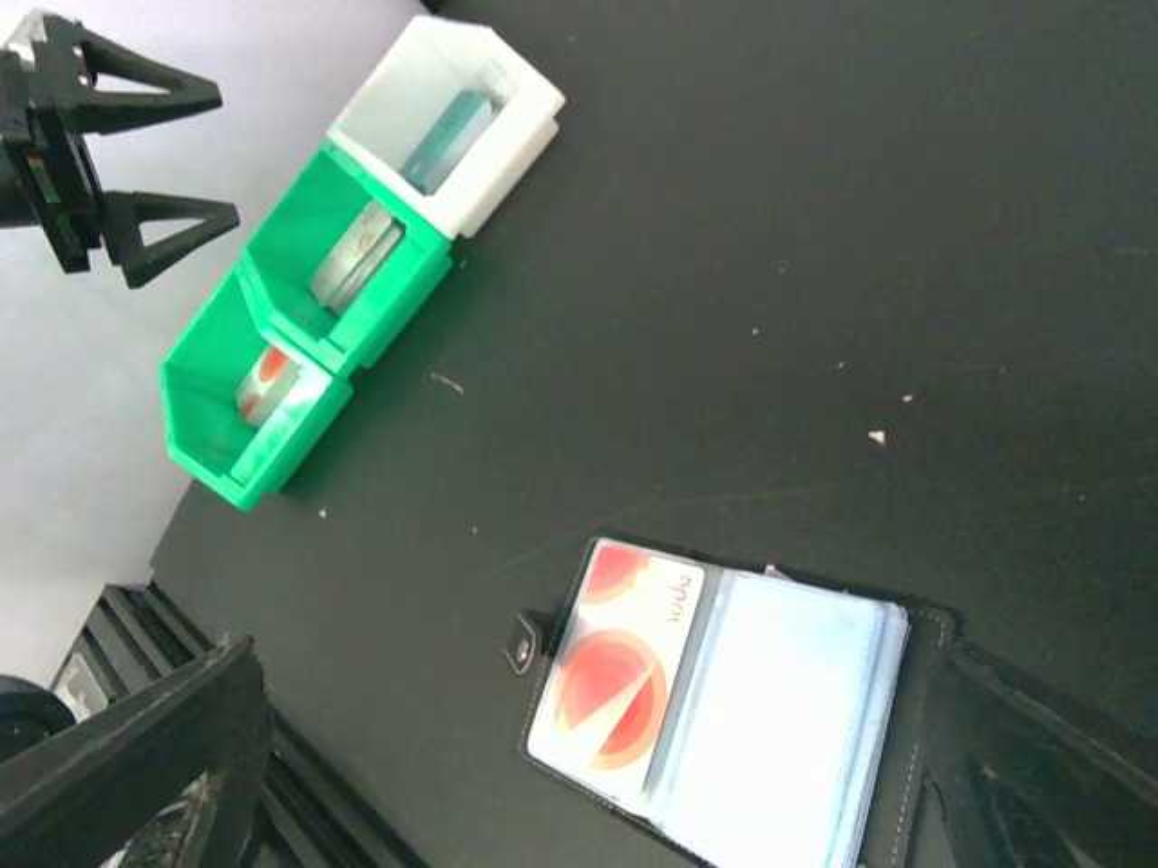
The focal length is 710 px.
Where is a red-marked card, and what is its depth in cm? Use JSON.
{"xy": [601, 709], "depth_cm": 27.7}
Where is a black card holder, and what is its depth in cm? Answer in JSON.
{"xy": [934, 624], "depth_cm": 22.6}
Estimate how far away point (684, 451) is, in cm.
31.6
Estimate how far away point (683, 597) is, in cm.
27.6
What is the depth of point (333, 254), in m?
0.594
